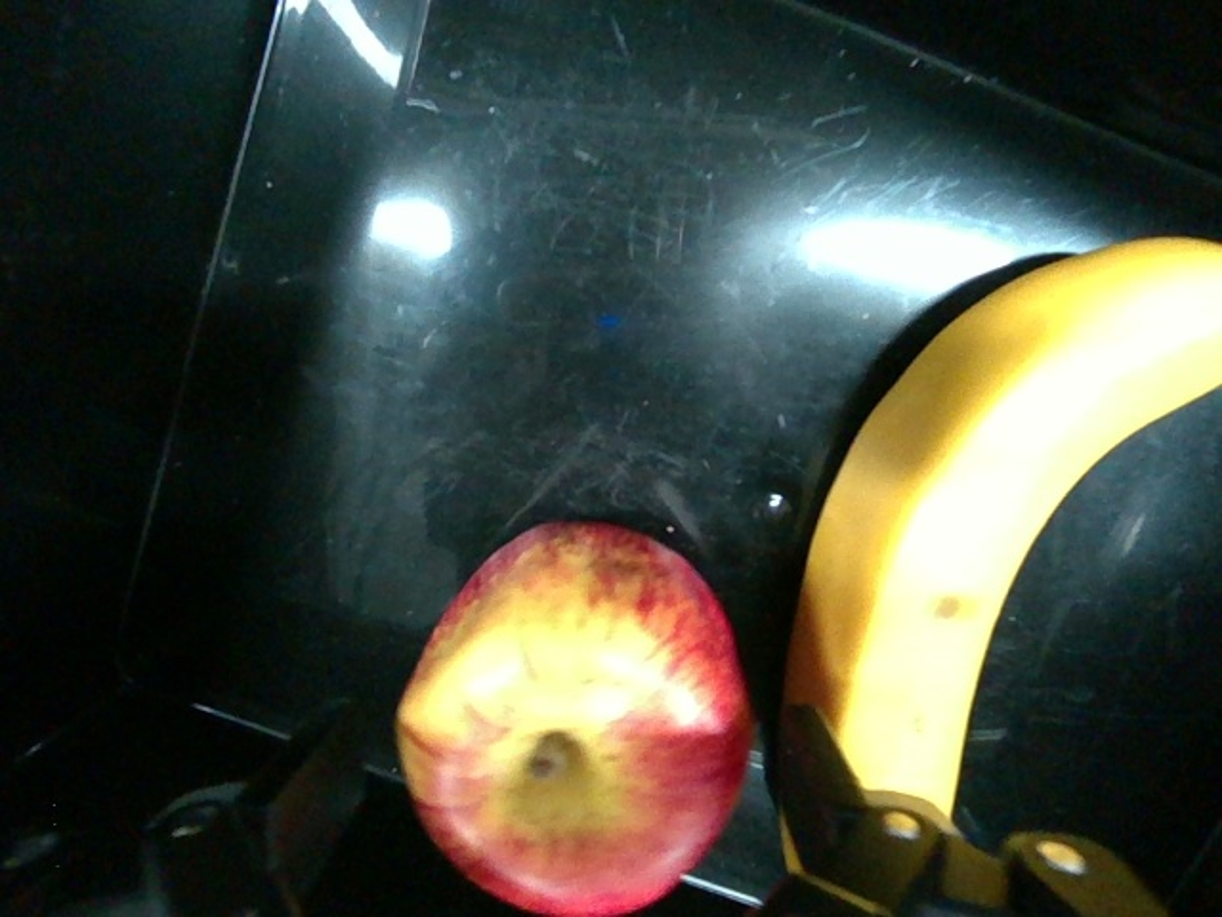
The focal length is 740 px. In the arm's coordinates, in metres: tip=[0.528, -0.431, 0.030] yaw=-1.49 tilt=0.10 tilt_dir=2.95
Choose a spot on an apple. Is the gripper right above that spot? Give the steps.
Apple: pixel (571, 719)
Going straight down, the gripper lands at: (570, 746)
Offset right in the image ≈ 0.004 m
Offset up in the image ≈ 0.024 m
Image right, in the arm's axes = (cos(yaw), sin(yaw)) = (cos(-1.49), sin(-1.49)) = (0.081, -0.997)
Image up, in the arm's axes = (-sin(yaw), cos(yaw)) = (0.997, 0.081)
Move = offset right · image right + offset up · image up = 0.004 · (0.081, -0.997) + 0.024 · (0.997, 0.081) = (0.024, -0.002) m
Target = tip + move = (0.528, -0.431) + (0.024, -0.002) = (0.552, -0.433) m
Length of the move = √(0.024² + (-0.002)²) = 0.024 m
Lined up (within 0.02 m)? 0.024 ≥ 0.02, so no
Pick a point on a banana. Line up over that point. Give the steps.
Banana: pixel (955, 556)
Going straight down, the gripper lands at: (570, 746)
Offset right in the image ≈ 0.079 m
Offset up in the image ≈ 0.046 m
Image right, in the arm's axes = (cos(yaw), sin(yaw)) = (cos(-1.49), sin(-1.49)) = (0.081, -0.997)
Image up, in the arm's axes = (-sin(yaw), cos(yaw)) = (0.997, 0.081)
Move = offset right · image right + offset up · image up = 0.079 · (0.081, -0.997) + 0.046 · (0.997, 0.081) = (0.052, -0.075) m
Target = tip + move = (0.528, -0.431) + (0.052, -0.075) = (0.580, -0.506) m
Length of the move = √(0.052² + (-0.075)²) = 0.091 m
Lined up already (within 0.02 m)? 0.091 ≥ 0.02, so no
